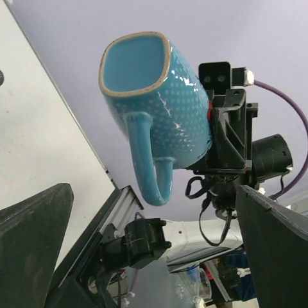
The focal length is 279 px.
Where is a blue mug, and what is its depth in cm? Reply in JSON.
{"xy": [159, 110], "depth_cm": 17.9}
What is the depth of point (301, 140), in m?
0.820
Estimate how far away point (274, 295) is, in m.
0.097
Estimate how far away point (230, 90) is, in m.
0.321
